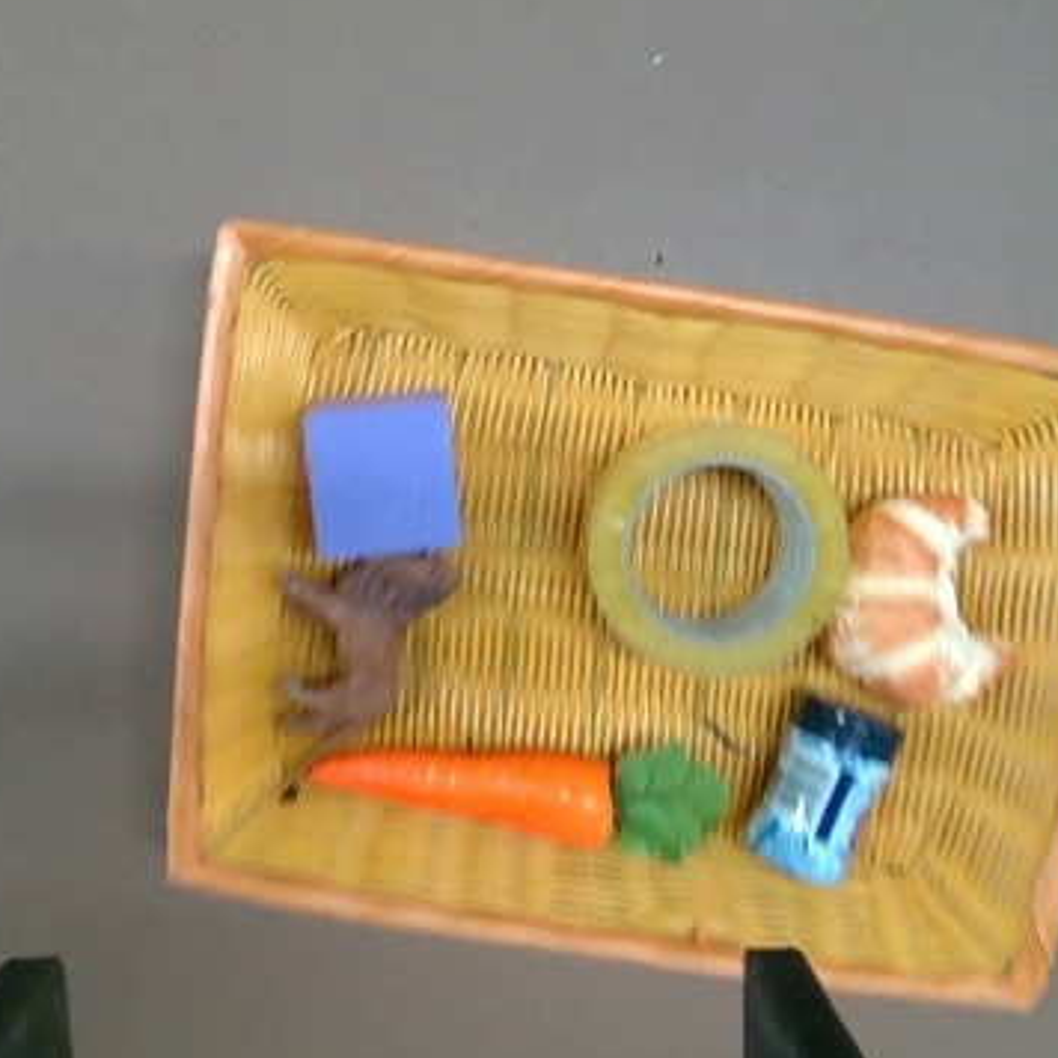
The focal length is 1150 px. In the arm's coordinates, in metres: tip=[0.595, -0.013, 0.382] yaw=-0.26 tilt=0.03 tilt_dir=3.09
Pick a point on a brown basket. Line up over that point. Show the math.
Brown basket: at (560, 367)
Where the gripper would land: (475, 580)
Gap right in the picture ≈ 0.039 m
Gap up in the picture ≈ 0.098 m
Picture right, in the arm's axes = (cos(yaw), sin(yaw)) = (cos(-0.26), sin(-0.26)) = (0.966, -0.257)
Picture up, in the arm's axes = (-sin(yaw), cos(yaw)) = (0.257, 0.966)
Move = gap right × picture right + gap up × picture up = 0.039 × (0.966, -0.257) + 0.098 × (0.257, 0.966) = (0.063, 0.085) m
Target = tip + move = (0.595, -0.013) + (0.063, 0.085) = (0.658, 0.072) m
Length of the move = √(0.063² + 0.085²) = 0.106 m
Lined up already (within 0.02 m)? 0.106 ≥ 0.02, so no
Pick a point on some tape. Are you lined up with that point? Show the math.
Tape: at (792, 604)
Where the gripper would land: (475, 580)
Gap right in the picture ≈ 0.137 m
Gap up in the picture ≈ -0.005 m
Picture right, in the arm's axes = (cos(yaw), sin(yaw)) = (cos(-0.26), sin(-0.26)) = (0.966, -0.257)
Picture up, in the arm's axes = (-sin(yaw), cos(yaw)) = (0.257, 0.966)
Move = gap right × picture right + gap up × picture up = 0.137 × (0.966, -0.257) + (-0.005) × (0.257, 0.966) = (0.131, -0.040) m
Target = tip + move = (0.595, -0.013) + (0.131, -0.040) = (0.726, -0.053) m
Length of the move = √(0.131² + (-0.040)²) = 0.137 m
Lined up (within 0.02 m)? 0.137 ≥ 0.02, so no
